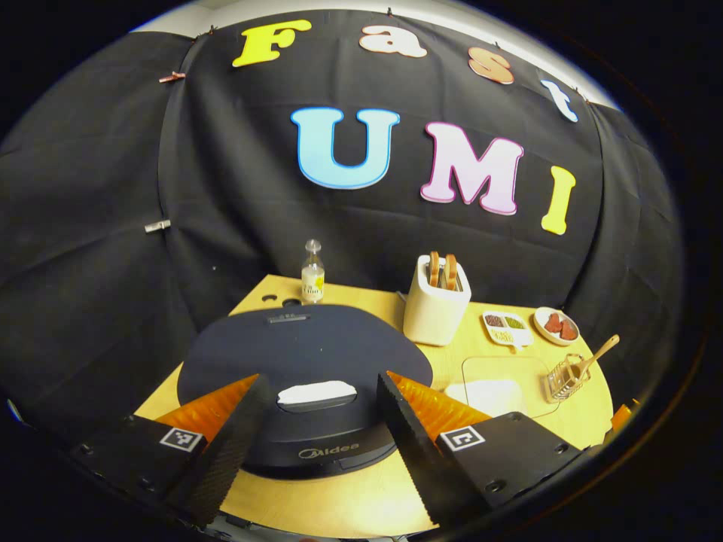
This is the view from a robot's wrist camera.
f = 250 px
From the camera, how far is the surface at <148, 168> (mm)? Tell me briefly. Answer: From the lens, the surface at <148, 168> is about 501 mm away.
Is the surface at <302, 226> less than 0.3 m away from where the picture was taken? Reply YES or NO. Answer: NO
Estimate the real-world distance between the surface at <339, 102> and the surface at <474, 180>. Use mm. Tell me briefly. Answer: Taking depth into account, the surface at <339, 102> and the surface at <474, 180> are 499 mm apart.
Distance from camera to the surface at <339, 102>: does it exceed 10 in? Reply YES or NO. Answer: YES
